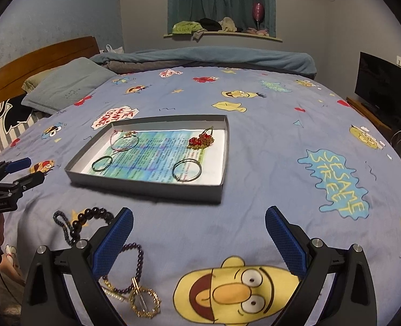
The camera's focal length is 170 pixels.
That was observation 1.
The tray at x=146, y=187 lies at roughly 20.7cm from the camera.
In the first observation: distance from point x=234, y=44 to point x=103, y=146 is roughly 222.4cm
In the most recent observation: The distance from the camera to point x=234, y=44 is 177.1cm.
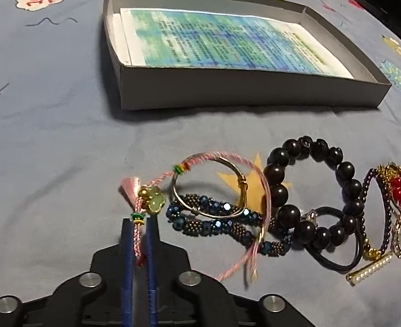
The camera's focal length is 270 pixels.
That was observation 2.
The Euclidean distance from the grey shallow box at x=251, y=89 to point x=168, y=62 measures 8.0cm.
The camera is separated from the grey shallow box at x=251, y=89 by 19.2cm.
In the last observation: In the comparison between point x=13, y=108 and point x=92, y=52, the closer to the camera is point x=13, y=108.
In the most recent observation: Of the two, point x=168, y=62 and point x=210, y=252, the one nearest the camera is point x=210, y=252.
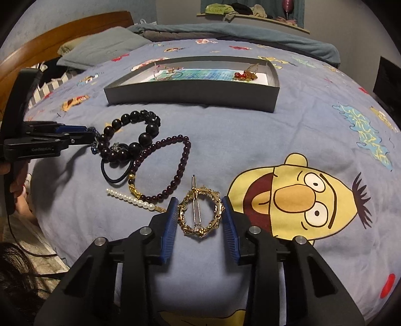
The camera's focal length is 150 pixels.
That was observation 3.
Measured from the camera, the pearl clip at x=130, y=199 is 12.6cm away.
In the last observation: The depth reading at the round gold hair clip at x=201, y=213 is 11.3cm.
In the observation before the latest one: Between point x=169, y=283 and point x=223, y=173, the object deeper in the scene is point x=223, y=173.
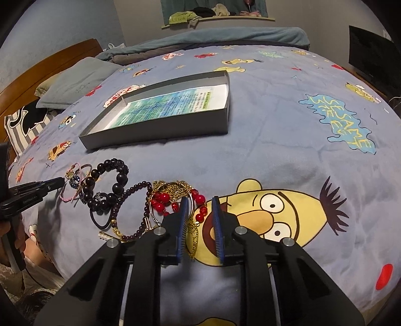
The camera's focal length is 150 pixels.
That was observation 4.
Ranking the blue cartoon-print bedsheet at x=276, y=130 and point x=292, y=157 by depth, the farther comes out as the blue cartoon-print bedsheet at x=276, y=130.
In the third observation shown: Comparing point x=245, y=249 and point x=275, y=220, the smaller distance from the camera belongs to point x=245, y=249.
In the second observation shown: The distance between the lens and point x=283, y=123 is 20.8cm.
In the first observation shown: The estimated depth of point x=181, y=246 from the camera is 16.4cm.
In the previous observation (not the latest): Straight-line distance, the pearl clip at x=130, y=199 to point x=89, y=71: 82.6cm.
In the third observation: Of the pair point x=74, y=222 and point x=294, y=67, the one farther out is point x=294, y=67.
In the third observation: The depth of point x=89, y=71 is 53.7cm.
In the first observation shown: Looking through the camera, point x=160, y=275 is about 14.3cm away.
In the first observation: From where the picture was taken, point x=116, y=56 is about 104.8cm away.
